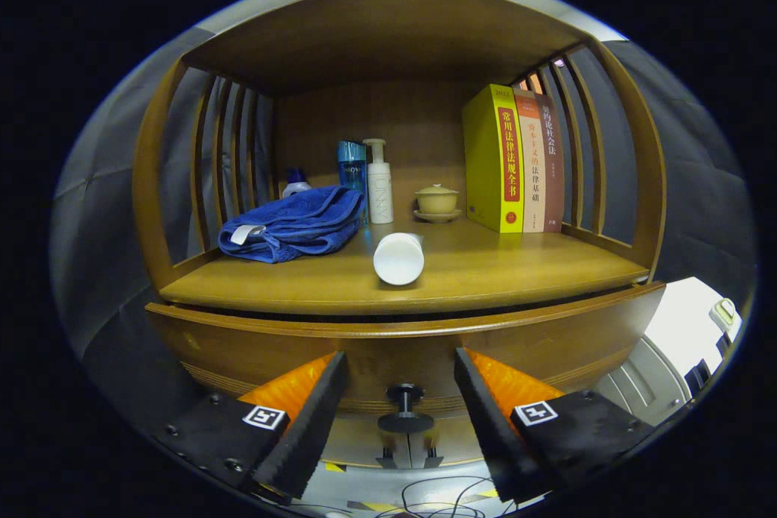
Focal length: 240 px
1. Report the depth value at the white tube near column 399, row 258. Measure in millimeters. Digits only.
181
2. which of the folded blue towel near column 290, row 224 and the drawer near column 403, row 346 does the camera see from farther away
folded blue towel
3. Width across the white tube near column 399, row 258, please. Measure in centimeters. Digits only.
3.8
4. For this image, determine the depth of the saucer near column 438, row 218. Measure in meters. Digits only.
0.431
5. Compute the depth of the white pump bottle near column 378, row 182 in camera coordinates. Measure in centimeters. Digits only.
44.4
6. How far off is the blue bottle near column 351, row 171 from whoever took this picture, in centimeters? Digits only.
41.6
